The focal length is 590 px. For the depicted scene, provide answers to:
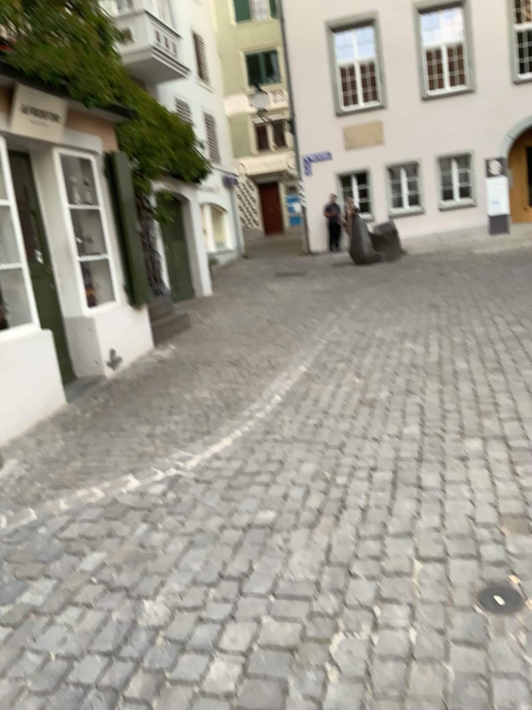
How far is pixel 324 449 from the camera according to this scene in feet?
12.1

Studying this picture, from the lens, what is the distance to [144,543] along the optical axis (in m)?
2.82

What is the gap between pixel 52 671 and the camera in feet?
6.78

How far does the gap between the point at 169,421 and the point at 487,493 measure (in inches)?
98.7

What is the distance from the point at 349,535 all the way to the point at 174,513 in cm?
96

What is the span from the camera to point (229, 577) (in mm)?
2482

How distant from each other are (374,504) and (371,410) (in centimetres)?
142

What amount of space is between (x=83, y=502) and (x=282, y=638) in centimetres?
167

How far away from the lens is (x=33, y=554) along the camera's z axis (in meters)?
2.85

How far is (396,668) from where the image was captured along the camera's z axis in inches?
74.9

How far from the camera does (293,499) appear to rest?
3.09 metres

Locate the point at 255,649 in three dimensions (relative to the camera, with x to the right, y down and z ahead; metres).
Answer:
(-0.04, 1.03, 2.06)

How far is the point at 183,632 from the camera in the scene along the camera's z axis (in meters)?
2.18

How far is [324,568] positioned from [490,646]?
710mm

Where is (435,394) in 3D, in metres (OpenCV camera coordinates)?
(1.27, 0.31, 4.45)

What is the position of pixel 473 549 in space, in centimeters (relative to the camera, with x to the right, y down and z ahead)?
(86, 81, 245)

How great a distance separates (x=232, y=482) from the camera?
3381 millimetres
